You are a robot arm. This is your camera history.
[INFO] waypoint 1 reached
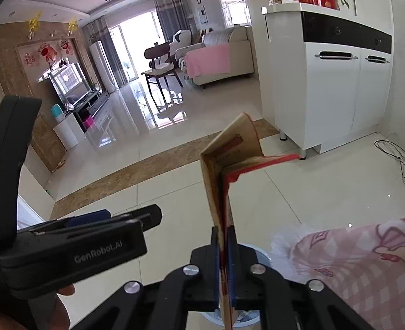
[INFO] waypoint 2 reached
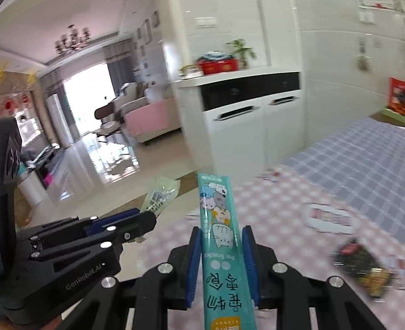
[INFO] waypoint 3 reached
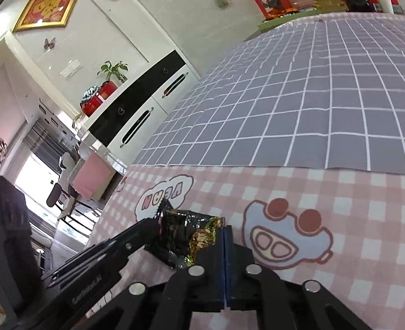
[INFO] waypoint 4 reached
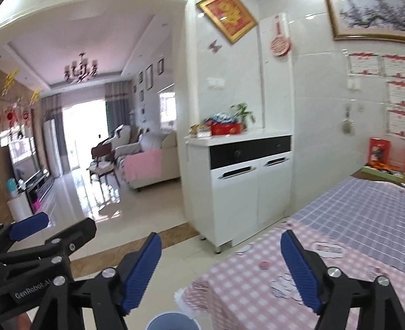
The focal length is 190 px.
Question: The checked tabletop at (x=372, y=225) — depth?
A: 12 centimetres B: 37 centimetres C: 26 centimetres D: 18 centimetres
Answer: B

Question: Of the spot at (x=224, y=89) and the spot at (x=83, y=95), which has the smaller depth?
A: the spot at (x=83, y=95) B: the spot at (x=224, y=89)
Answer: B

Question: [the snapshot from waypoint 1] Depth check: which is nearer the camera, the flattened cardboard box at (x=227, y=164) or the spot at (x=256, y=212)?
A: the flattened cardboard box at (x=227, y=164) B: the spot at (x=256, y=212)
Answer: A

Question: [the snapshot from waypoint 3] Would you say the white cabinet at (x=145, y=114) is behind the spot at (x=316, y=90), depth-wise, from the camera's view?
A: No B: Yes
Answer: B

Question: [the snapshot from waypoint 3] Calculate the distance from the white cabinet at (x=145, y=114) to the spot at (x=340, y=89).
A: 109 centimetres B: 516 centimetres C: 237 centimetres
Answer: A

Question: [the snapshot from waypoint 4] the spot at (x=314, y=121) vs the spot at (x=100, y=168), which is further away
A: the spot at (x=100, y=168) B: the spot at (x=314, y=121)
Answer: A

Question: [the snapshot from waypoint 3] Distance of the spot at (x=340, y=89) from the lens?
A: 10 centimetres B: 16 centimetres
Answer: B

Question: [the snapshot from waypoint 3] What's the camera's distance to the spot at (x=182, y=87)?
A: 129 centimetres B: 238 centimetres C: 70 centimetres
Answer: A

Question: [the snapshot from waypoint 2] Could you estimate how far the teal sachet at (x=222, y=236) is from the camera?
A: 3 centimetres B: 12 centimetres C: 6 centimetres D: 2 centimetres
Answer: B

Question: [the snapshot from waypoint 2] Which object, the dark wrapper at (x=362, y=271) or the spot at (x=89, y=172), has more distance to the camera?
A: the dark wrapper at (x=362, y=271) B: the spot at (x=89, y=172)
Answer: B

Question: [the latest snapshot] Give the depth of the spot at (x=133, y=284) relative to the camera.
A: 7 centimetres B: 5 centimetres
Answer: A

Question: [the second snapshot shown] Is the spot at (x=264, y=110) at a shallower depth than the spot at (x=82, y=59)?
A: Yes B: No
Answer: A

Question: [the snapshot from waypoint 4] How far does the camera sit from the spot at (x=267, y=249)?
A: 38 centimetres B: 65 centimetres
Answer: A

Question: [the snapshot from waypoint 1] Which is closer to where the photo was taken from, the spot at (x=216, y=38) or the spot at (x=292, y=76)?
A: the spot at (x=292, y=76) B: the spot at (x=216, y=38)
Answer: A

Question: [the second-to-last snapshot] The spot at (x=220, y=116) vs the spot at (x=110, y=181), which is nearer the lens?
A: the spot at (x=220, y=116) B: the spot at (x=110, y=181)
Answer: A

